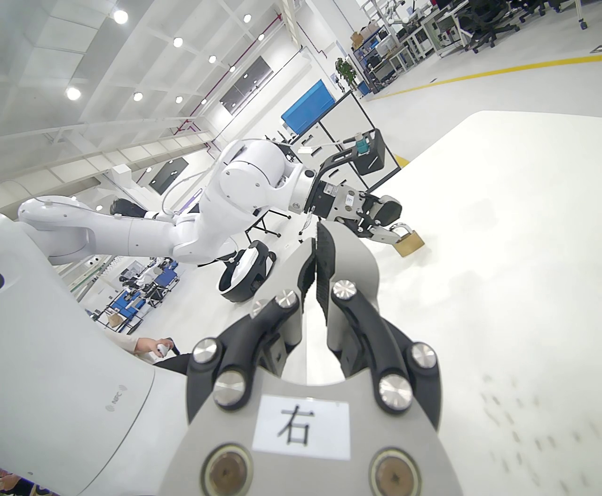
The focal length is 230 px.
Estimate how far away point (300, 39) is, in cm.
605.8
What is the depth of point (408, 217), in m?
0.459
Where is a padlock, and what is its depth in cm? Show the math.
Location: (410, 242)
Endpoints: (393, 245), (414, 230)
Size in pixels = √((414 - 393)² + (245 - 230)²) = 26 px
True size ≈ 4.1 cm
Distance = focal length · true size / size in pixels = 230 · 4.1 / 26 = 36.3 cm
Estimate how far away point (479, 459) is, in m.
0.163
